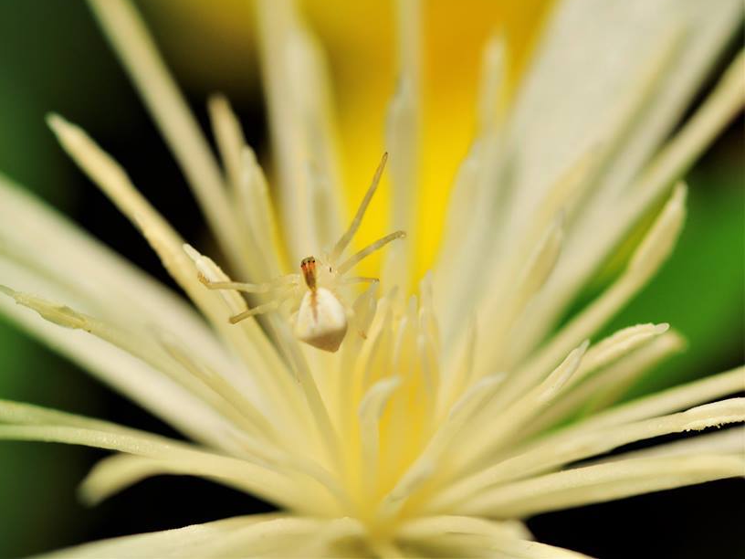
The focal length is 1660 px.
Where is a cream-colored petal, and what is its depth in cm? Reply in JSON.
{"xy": [228, 541], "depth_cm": 6.6}
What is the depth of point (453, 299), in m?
0.082
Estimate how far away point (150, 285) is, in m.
0.087
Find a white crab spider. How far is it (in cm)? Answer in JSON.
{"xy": [316, 285], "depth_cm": 6.7}
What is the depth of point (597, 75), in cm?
8.8
